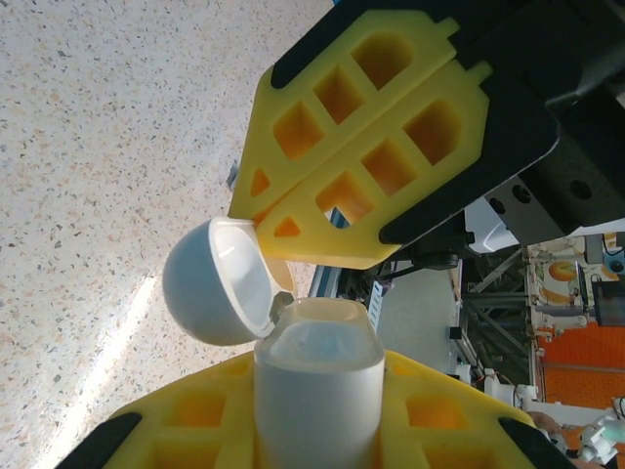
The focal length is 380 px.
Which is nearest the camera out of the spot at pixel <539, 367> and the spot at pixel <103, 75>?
spot at pixel <103, 75>

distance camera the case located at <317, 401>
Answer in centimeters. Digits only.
5.2

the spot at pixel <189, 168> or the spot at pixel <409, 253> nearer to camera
spot at pixel <189, 168>

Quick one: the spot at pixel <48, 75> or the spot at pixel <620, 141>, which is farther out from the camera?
spot at pixel <48, 75>

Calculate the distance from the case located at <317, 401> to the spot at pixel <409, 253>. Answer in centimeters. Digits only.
43.4

